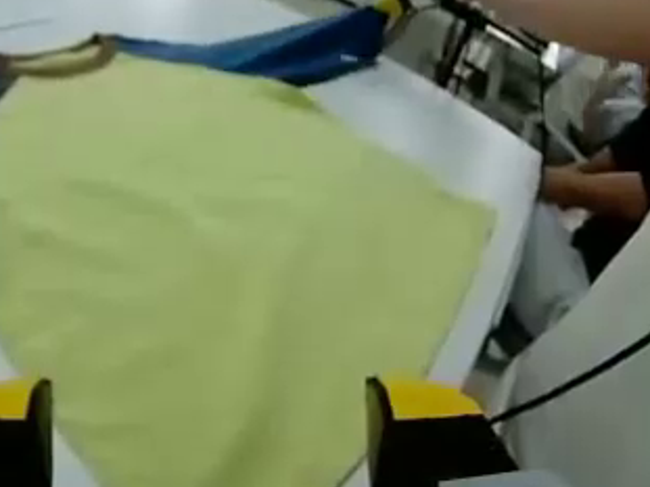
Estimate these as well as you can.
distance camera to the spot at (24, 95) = 29.0 cm
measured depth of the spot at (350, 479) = 18.9 cm
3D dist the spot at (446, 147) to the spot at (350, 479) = 39.2 cm
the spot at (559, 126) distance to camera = 159.6 cm
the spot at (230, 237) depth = 26.8 cm
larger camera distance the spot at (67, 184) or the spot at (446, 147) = The spot at (446, 147)
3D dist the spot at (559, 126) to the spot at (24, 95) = 182.0 cm
